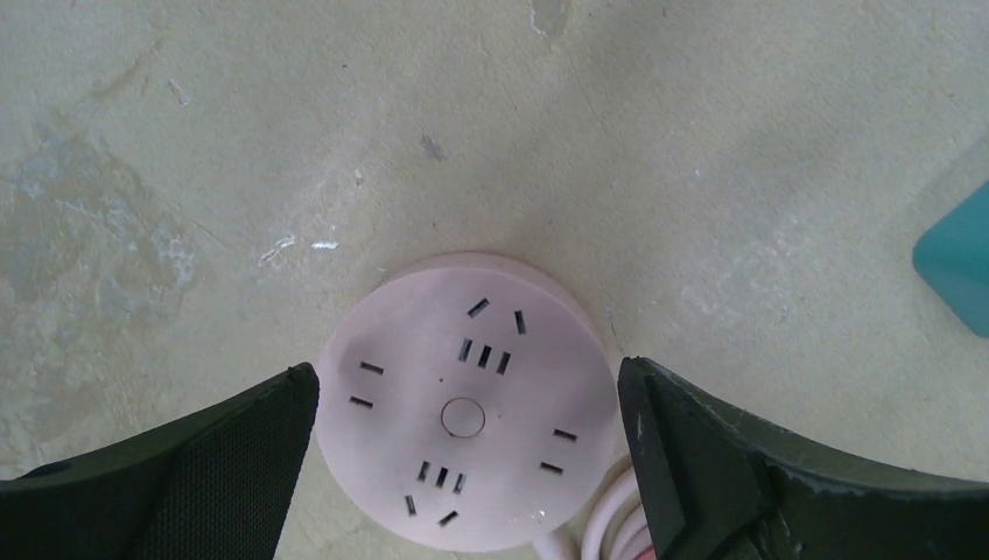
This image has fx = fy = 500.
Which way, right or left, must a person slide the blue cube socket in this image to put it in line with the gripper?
left

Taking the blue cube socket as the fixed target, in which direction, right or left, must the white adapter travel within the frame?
right

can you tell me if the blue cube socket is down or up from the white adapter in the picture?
up

